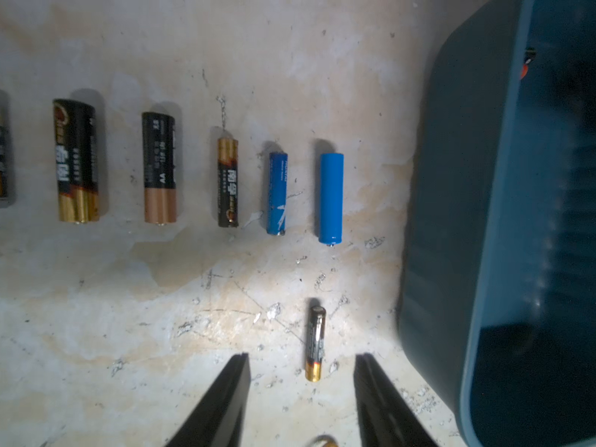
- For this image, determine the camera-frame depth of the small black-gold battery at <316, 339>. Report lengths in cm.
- 15.2 centimetres
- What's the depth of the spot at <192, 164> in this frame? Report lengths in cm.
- 13.4 centimetres
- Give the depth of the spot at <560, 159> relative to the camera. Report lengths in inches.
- 7.3 inches
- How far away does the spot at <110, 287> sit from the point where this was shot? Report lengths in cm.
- 13.2 centimetres
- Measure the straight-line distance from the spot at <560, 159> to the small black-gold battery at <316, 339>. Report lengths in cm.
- 22.7 centimetres
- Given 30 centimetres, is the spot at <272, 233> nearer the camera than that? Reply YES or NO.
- YES
